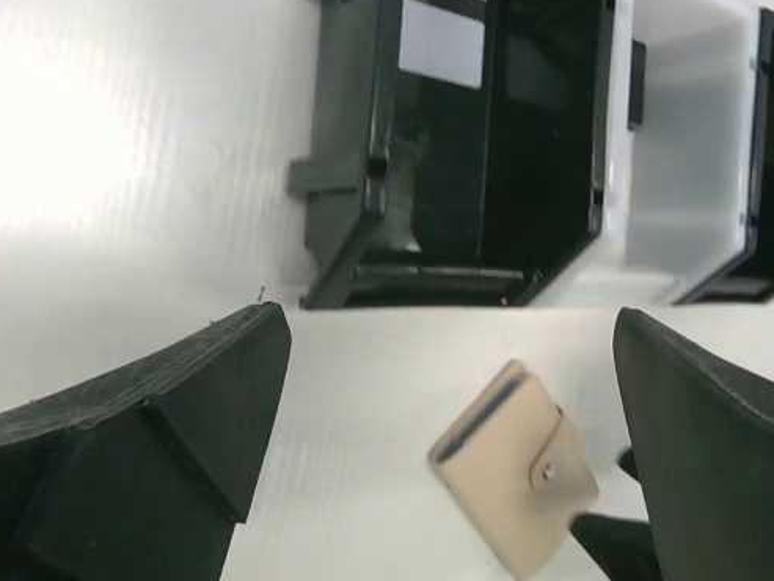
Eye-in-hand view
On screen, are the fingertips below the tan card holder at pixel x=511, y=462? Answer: No.
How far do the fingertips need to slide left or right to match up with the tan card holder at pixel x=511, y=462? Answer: Right 2.9 cm.
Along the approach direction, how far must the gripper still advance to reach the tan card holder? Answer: 4.4 cm.
